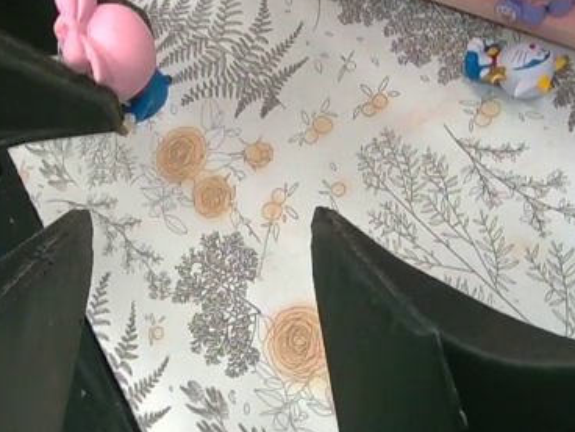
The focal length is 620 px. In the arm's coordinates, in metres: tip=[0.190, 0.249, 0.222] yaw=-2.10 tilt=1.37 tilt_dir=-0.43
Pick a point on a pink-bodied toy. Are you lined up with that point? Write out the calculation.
Pink-bodied toy: pixel (103, 39)
Where the gripper would land if lowered vertically: (380, 346)
Gap right in the picture ≈ -0.019 m
Gap up in the picture ≈ 0.048 m
Picture right, in the arm's axes = (cos(yaw), sin(yaw)) = (cos(-2.10), sin(-2.10)) = (-0.505, -0.863)
Picture up, in the arm's axes = (-sin(yaw), cos(yaw)) = (0.863, -0.505)
Move = gap right × picture right + gap up × picture up = -0.019 × (-0.505, -0.863) + 0.048 × (0.863, -0.505) = (0.051, -0.008) m
New position = tip + move = (0.190, 0.249) + (0.051, -0.008) = (0.241, 0.241) m
Distance to move = √(0.051² + (-0.008)²) = 0.052 m
Lined up (within 0.02 m)? 0.052 ≥ 0.02, so no
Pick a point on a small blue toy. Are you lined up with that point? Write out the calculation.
Small blue toy: pixel (524, 68)
Where the gripper would land if lowered vertically: (380, 346)
Gap right in the picture ≈ 0.095 m
Gap up in the picture ≈ 0.124 m
Picture right, in the arm's axes = (cos(yaw), sin(yaw)) = (cos(-2.10), sin(-2.10)) = (-0.505, -0.863)
Picture up, in the arm's axes = (-sin(yaw), cos(yaw)) = (0.863, -0.505)
Move = gap right × picture right + gap up × picture up = 0.095 × (-0.505, -0.863) + 0.124 × (0.863, -0.505) = (0.059, -0.145) m
New position = tip + move = (0.190, 0.249) + (0.059, -0.145) = (0.249, 0.104) m
Distance to move = √(0.059² + (-0.145)²) = 0.157 m
Lined up (within 0.02 m)? 0.157 ≥ 0.02, so no
